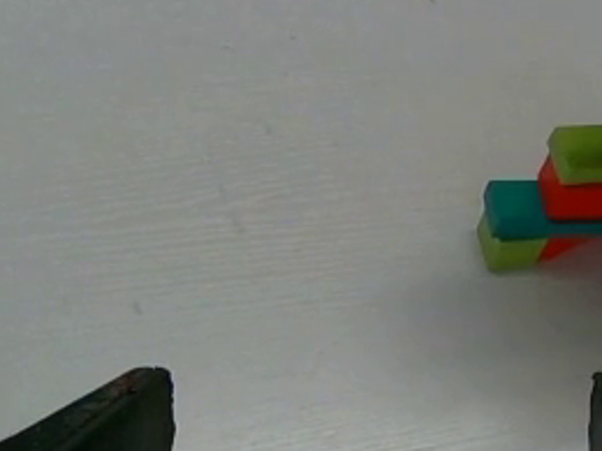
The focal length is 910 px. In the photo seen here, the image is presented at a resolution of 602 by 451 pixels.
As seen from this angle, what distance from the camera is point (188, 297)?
0.430 meters

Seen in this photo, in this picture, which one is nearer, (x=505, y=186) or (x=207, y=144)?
(x=505, y=186)

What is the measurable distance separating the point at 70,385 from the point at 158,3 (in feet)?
0.757

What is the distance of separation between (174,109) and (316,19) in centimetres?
10.2

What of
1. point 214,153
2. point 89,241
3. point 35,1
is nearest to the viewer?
point 89,241

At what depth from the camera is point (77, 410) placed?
4.92 inches

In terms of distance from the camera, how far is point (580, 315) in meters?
0.435

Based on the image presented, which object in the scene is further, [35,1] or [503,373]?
[35,1]

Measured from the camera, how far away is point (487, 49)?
526 millimetres

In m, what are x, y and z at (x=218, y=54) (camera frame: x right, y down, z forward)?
(-0.043, -0.093, 0.511)

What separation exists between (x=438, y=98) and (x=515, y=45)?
0.066m

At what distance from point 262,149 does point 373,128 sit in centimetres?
6.1

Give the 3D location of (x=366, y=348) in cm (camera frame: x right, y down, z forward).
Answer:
(3.1, 5.7, 42.1)

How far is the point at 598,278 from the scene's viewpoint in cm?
44.7

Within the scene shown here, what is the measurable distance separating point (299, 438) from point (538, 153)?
0.679 feet

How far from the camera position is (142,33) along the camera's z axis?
516mm

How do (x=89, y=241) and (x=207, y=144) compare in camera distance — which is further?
(x=207, y=144)

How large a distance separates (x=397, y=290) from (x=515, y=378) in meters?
0.071

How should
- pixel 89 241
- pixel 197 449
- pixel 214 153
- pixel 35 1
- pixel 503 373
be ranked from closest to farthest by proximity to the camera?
1. pixel 197 449
2. pixel 503 373
3. pixel 89 241
4. pixel 214 153
5. pixel 35 1

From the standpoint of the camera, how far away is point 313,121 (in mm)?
491

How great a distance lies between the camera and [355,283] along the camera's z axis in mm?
439

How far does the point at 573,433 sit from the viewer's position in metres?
0.402

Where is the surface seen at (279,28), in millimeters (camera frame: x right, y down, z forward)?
(-11, -110, 525)
